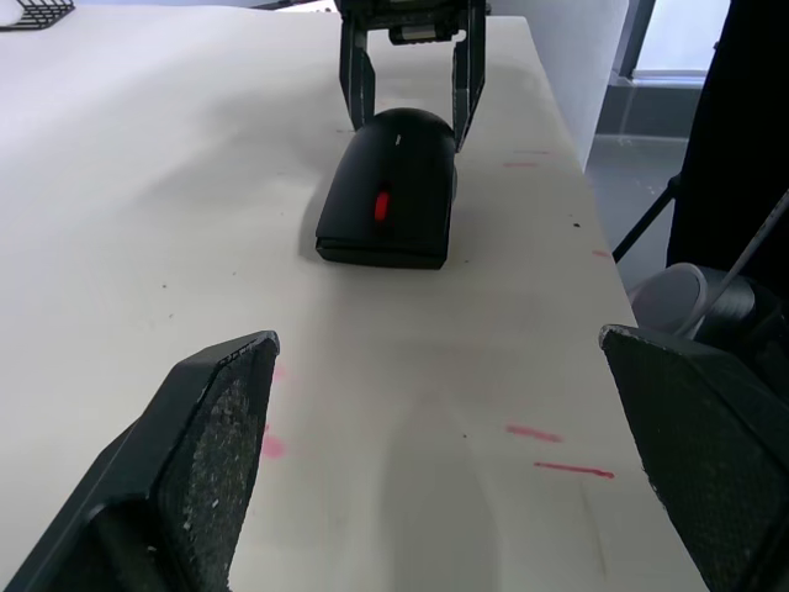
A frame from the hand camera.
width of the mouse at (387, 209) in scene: 2.3 inches
